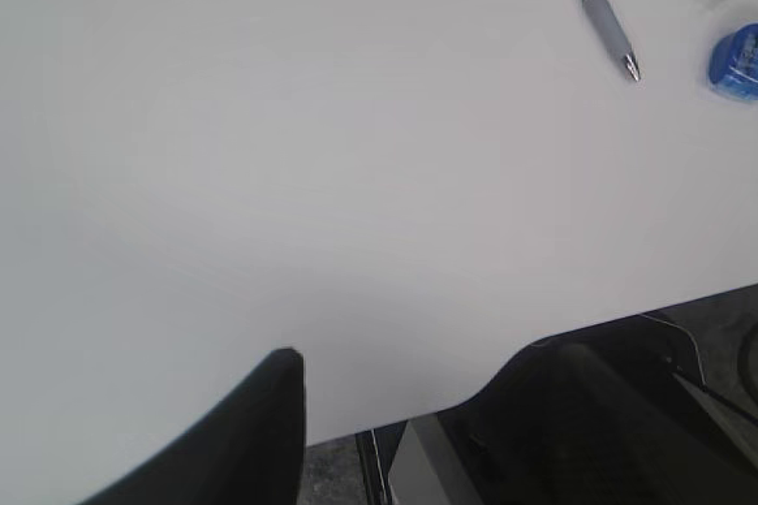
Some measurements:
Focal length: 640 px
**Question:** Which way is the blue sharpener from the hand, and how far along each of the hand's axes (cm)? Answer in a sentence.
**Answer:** I can touch the blue sharpener with my fingertips by moving 18.2 cm right, 2.7 cm up and 27.2 cm forward.

